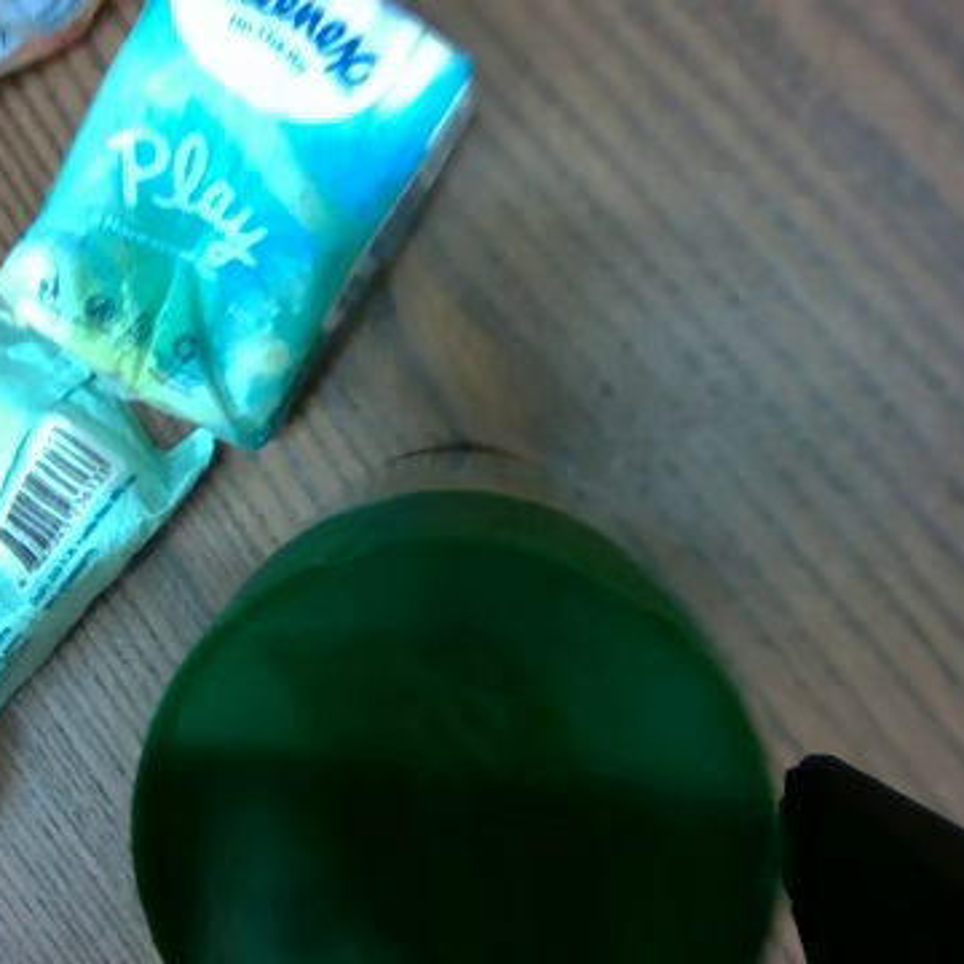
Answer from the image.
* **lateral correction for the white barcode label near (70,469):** left
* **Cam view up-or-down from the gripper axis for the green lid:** up
